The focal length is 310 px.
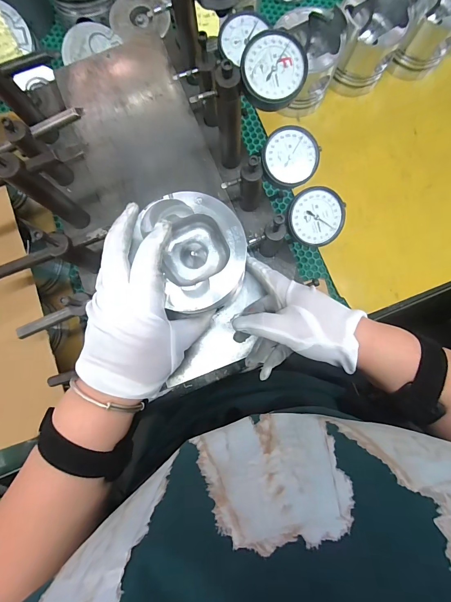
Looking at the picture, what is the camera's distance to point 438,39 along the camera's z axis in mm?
482

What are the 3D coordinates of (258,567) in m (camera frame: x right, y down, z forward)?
(0.013, 0.102, 0.119)

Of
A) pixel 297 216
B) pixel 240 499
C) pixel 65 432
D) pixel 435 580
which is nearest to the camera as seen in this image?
pixel 435 580

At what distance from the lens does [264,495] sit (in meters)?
0.143

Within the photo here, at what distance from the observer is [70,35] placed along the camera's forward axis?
1.410ft

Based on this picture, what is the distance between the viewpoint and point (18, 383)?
0.376 meters

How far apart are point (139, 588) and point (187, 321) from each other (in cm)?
18.2

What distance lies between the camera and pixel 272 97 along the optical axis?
0.864 feet

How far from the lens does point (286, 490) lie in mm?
142

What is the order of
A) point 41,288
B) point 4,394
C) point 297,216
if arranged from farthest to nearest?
1. point 41,288
2. point 4,394
3. point 297,216

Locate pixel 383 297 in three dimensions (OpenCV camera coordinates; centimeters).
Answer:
(25.0, -0.5, 49.0)

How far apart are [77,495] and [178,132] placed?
0.391 meters

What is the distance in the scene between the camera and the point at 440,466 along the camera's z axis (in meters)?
0.138

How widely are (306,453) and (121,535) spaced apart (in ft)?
0.321

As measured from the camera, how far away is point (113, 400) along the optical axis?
0.245m

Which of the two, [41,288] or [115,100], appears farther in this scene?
[41,288]

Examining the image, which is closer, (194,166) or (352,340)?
(352,340)

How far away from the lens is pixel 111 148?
0.388 metres

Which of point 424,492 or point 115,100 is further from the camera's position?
point 115,100

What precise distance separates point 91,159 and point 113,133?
43mm

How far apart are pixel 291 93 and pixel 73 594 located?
1.143ft

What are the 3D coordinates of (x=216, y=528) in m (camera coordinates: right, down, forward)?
(-0.004, 0.099, 0.134)

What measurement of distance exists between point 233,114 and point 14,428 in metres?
0.434
